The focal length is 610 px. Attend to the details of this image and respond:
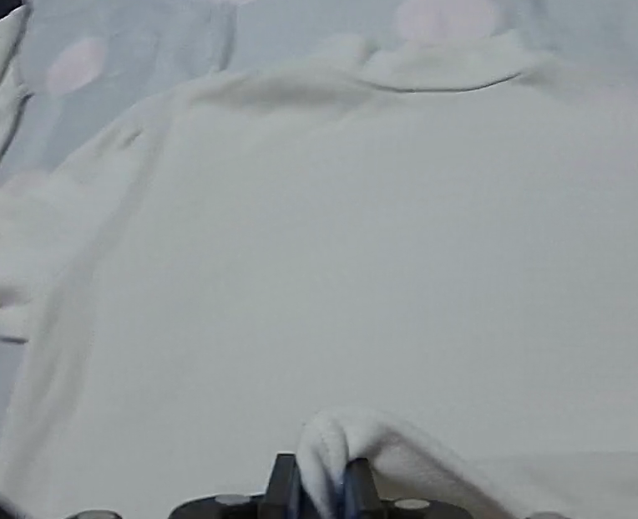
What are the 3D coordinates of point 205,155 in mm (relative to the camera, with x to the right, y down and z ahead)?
(-76, -70, 416)

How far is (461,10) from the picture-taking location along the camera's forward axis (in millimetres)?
419

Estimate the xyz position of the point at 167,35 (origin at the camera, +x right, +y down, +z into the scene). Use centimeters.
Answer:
(-12.8, -19.3, 50.3)

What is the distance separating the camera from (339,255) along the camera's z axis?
1.142ft

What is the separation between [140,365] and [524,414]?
8.47 inches

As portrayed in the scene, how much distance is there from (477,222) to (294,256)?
103 millimetres

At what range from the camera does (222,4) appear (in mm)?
500

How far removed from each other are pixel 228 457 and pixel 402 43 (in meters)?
0.292

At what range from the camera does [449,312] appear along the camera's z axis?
315 millimetres

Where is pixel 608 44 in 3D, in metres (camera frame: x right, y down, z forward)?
(0.190, -0.148, 0.371)

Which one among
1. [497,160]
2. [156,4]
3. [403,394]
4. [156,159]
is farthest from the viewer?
[156,4]

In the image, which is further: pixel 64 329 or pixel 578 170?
pixel 64 329

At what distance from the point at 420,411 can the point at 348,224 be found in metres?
0.116

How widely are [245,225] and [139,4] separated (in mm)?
305

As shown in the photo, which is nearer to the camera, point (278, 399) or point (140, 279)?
point (278, 399)

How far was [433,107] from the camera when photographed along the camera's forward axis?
37.4 cm

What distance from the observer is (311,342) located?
1.078 feet

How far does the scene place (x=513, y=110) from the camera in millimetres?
360

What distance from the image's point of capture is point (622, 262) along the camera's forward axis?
300 mm

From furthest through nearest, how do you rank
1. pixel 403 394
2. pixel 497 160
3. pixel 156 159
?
pixel 156 159
pixel 497 160
pixel 403 394

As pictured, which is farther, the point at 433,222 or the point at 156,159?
the point at 156,159

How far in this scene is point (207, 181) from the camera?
40.3 centimetres

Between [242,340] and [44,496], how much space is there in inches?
6.17
